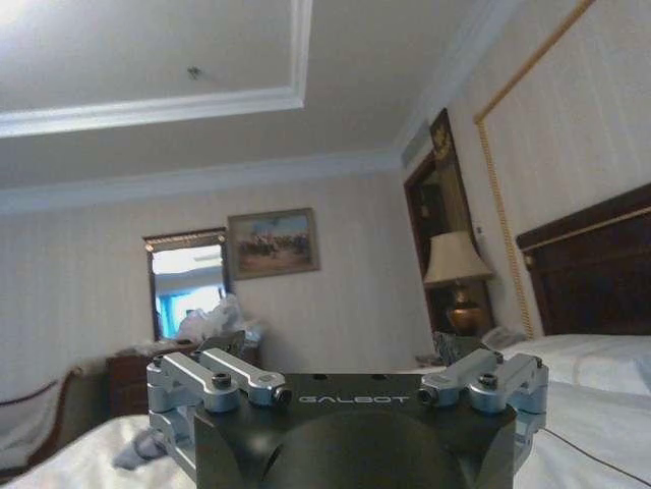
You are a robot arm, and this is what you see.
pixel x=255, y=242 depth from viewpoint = 3791 mm
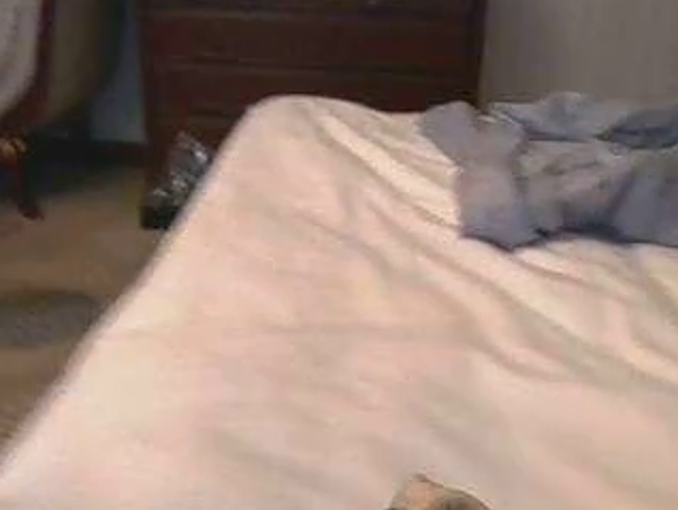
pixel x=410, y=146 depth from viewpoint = 1294 mm
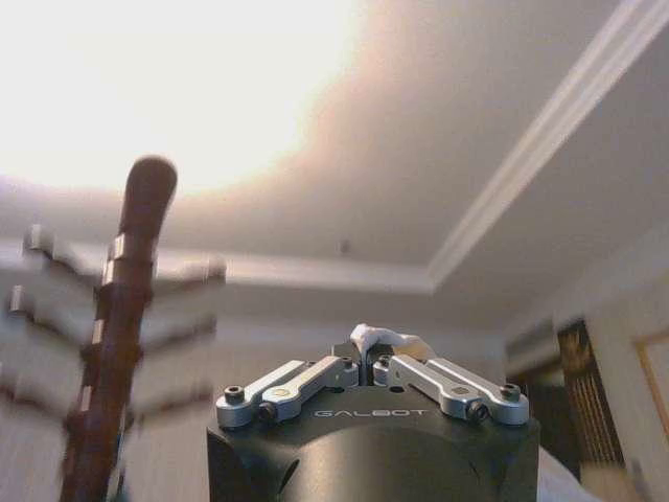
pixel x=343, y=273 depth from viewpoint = 2763 mm
